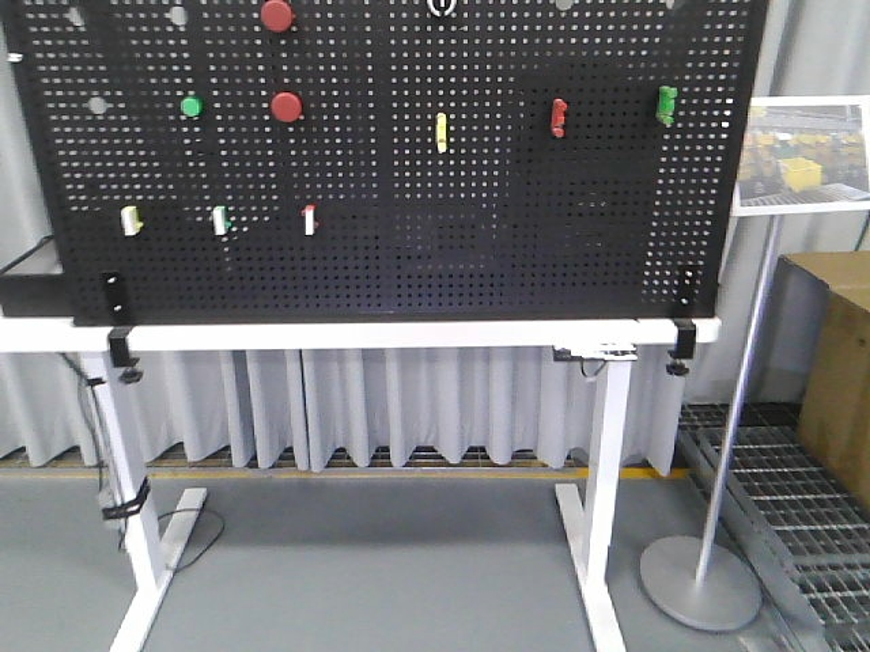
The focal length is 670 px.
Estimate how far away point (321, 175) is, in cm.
94.9
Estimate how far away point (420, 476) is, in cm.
203.9
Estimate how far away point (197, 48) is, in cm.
88.4
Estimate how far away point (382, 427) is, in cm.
205.5
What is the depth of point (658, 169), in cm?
97.0
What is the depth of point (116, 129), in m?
0.935
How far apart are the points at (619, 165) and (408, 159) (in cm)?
30.4
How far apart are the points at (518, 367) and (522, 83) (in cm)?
111.4
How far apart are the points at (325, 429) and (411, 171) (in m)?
1.154
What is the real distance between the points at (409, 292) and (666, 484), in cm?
131.2
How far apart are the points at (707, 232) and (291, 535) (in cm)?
134.0
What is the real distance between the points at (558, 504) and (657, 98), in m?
1.284
